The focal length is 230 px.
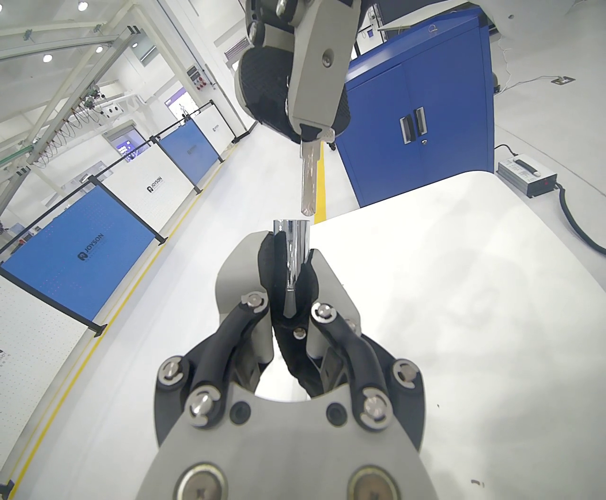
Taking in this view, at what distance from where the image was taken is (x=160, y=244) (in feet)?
11.17

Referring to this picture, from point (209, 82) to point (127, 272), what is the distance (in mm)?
4407

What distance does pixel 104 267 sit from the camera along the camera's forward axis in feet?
8.74

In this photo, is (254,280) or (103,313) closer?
(254,280)

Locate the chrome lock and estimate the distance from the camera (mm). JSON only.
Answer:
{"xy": [293, 251], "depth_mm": 110}

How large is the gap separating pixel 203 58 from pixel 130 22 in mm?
1698

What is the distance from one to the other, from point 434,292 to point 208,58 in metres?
6.20

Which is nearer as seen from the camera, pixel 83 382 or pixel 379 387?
pixel 379 387

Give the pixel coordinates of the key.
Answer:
(307, 182)

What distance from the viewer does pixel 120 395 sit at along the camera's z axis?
152.7cm

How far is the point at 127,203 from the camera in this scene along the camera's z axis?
10.102 ft

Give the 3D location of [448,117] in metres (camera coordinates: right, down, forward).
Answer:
(0.644, -0.557, 0.878)

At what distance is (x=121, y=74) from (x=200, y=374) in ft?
24.76

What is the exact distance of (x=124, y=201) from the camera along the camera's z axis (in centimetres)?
304.7

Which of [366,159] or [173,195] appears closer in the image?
[366,159]

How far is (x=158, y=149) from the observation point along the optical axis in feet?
12.19

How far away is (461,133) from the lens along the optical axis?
36.00 inches

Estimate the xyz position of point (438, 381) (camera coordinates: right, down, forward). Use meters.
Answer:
(0.188, 0.160, 0.274)

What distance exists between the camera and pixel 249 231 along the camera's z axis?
86.73 inches
